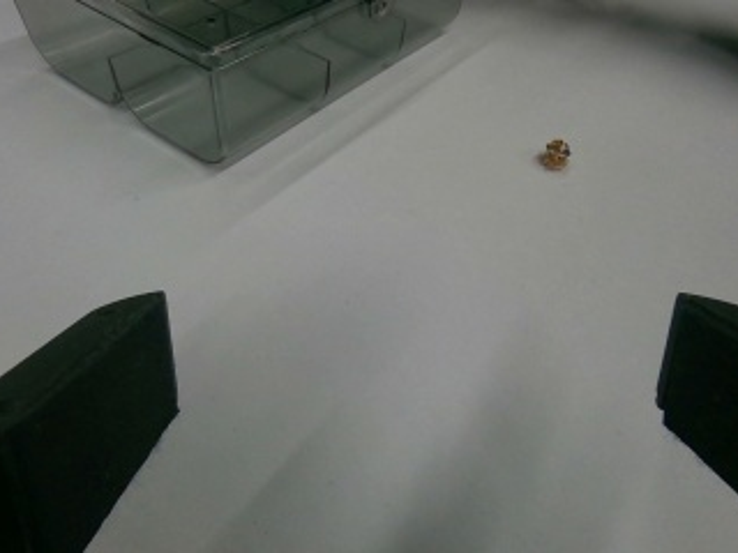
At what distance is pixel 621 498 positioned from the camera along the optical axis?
135 mm

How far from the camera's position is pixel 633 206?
215 millimetres

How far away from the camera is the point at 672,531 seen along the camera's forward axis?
0.131 meters

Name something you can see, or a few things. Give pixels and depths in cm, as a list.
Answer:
- small brass nut (556, 150): 21.9 cm

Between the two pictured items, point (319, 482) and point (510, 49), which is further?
point (510, 49)

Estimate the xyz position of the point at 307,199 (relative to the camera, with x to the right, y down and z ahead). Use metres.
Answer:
(-0.024, -0.030, 0.194)

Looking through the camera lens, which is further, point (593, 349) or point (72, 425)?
point (593, 349)

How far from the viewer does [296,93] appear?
216 mm

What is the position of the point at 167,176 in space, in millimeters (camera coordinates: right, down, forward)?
(-78, -39, 194)

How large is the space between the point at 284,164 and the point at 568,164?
0.128m

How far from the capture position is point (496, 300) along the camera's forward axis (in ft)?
0.569

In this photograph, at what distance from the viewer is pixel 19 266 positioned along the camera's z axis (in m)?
0.160

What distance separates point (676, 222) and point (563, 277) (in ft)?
0.228

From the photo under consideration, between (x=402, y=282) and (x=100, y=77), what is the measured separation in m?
0.153

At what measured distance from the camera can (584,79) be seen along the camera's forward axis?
0.281 m

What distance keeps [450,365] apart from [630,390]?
58mm

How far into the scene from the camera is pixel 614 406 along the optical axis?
0.153 metres

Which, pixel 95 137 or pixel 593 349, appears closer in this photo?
pixel 593 349
